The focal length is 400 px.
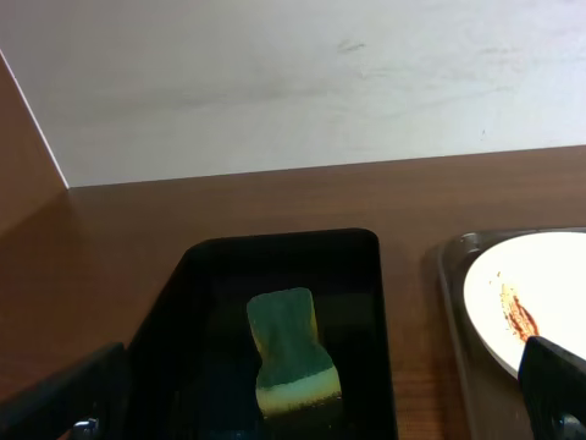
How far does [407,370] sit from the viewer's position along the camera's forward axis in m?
0.277

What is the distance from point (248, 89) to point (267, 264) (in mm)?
314

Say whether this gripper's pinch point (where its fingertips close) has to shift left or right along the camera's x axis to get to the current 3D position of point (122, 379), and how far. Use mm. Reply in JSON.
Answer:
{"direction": "left", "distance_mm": 47}

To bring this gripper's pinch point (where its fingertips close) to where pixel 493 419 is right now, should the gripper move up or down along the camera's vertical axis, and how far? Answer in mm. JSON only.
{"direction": "down", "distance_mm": 89}

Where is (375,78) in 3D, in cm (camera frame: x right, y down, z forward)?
(11.8, -20.1, 55.7)

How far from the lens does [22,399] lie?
7.0 cm

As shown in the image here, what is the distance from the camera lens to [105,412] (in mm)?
88

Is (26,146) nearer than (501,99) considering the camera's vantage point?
No

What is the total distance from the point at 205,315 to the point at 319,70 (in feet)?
1.240

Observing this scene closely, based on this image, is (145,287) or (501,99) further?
(501,99)

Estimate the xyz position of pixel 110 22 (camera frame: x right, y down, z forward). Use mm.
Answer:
(-260, -283, 590)

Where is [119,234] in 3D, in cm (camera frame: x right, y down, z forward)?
(-23.5, 1.9, 56.0)

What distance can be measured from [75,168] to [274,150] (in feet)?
1.201

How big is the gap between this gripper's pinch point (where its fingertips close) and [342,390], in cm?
20.0

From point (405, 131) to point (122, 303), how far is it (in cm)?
44.1

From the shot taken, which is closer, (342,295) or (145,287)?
(342,295)

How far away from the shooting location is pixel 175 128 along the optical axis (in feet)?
2.155

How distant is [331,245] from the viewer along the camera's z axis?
15.10 inches

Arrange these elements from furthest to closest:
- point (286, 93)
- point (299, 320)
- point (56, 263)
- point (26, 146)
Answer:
point (26, 146) > point (286, 93) > point (56, 263) > point (299, 320)

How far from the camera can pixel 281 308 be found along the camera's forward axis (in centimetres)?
31.3

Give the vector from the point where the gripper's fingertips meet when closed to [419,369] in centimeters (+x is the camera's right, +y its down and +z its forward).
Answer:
(8.3, 7.3, 18.1)

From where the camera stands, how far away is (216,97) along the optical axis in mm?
617

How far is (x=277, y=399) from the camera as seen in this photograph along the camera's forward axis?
261 mm

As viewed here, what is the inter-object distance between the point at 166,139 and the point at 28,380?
0.418m

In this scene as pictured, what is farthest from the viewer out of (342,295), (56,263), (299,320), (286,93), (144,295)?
(286,93)

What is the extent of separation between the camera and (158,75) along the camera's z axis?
2.022 ft

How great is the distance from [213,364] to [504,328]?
22.8 cm
